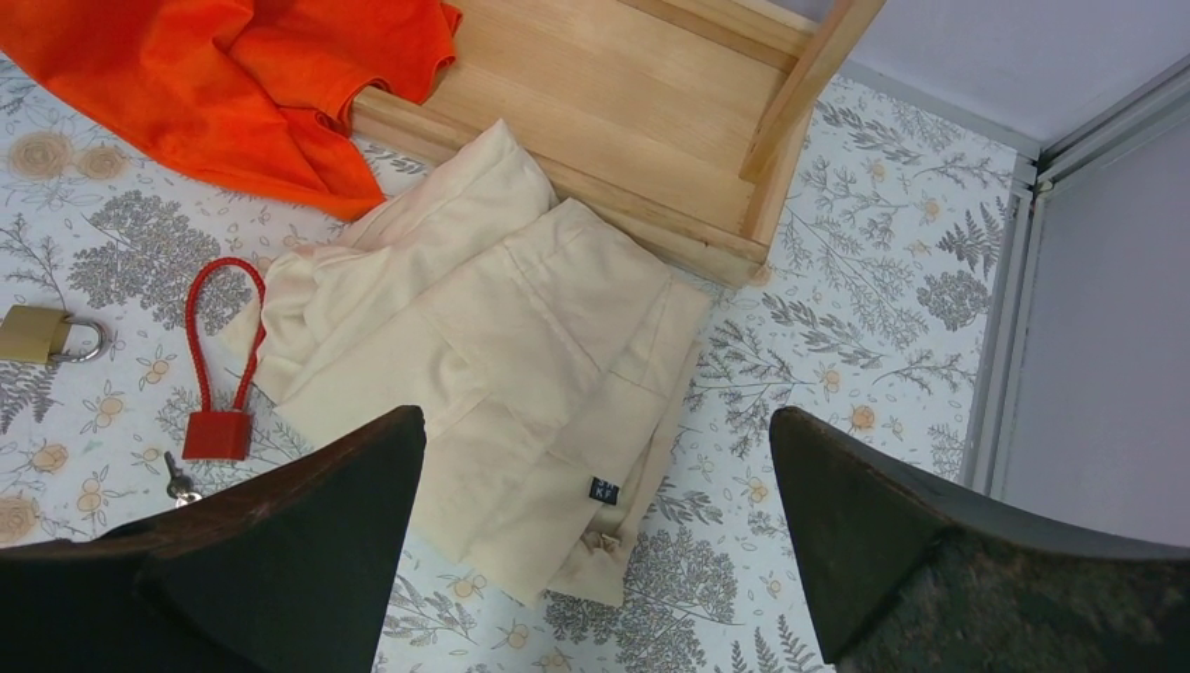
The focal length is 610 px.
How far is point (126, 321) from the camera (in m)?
0.411
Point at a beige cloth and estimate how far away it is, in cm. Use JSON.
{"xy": [484, 311], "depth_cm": 37.1}
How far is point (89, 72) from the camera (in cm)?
38.1
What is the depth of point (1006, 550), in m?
0.063
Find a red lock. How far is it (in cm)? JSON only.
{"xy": [216, 428], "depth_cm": 38.3}
